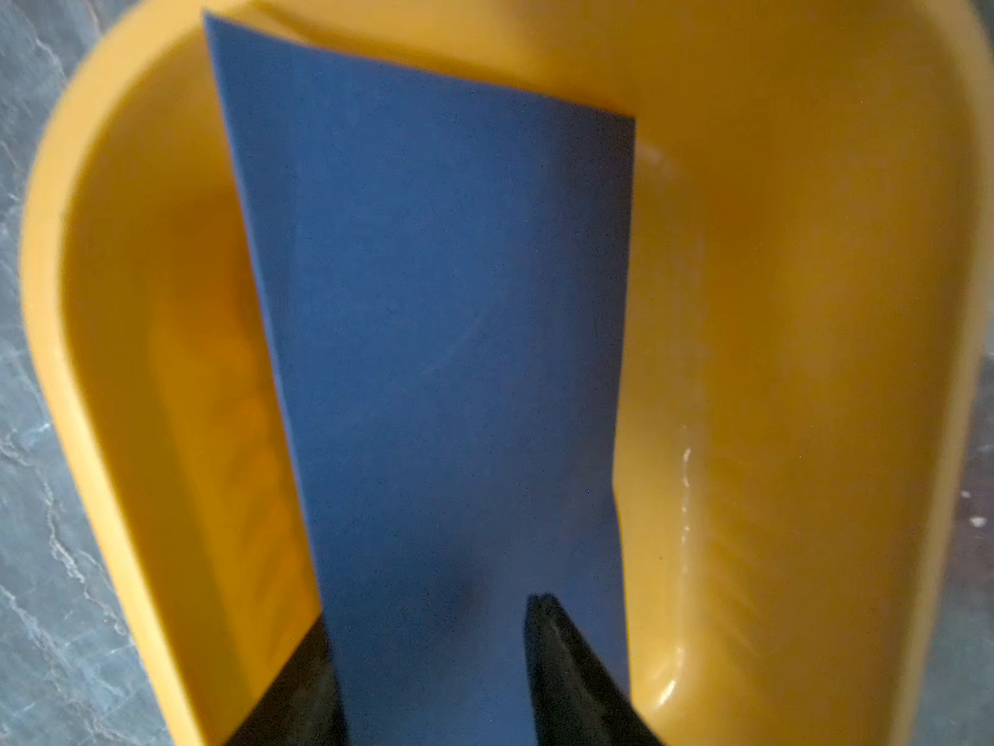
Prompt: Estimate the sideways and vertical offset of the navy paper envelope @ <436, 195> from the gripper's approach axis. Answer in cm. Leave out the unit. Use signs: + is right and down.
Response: (-0.4, -8.1)

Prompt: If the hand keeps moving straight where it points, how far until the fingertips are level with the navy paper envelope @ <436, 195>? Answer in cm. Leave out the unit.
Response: 1.9

